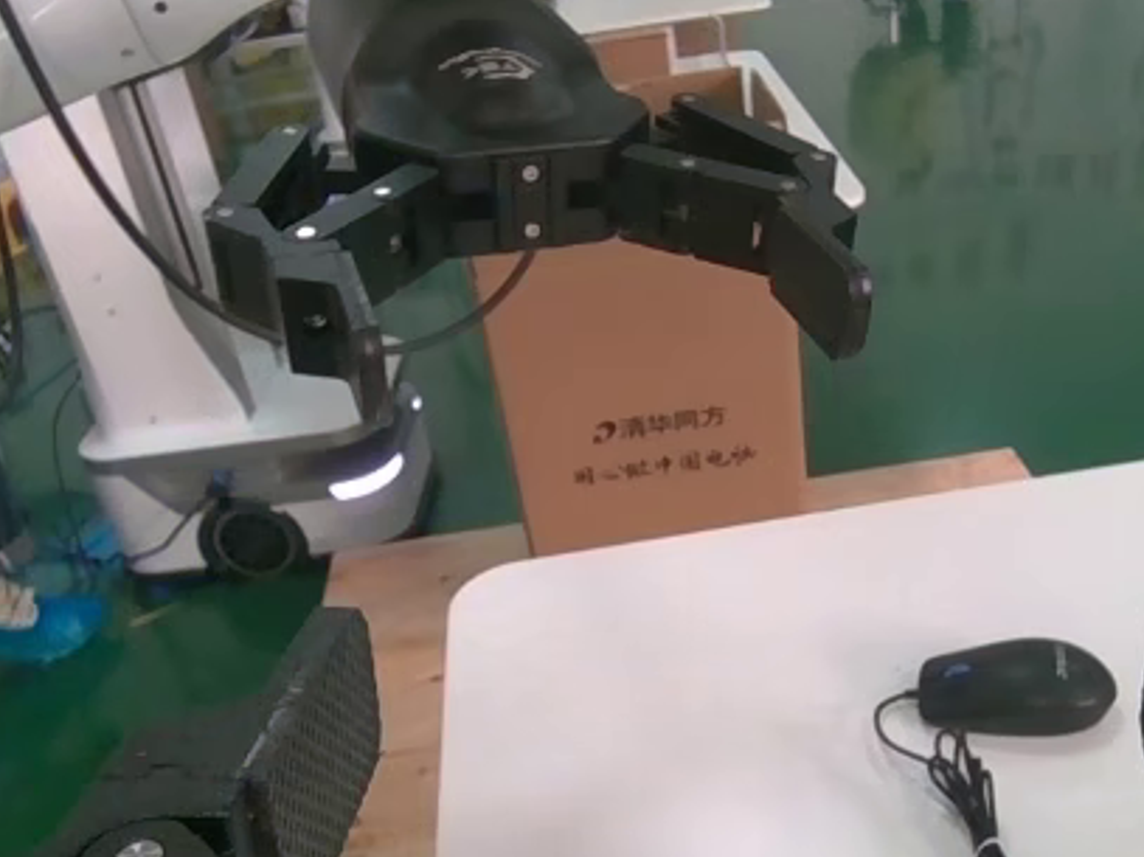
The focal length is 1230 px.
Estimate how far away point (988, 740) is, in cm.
67.6
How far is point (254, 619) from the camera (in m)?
2.38
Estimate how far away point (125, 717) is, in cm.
215.7
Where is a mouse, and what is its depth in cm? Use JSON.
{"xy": [1030, 687], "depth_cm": 66.9}
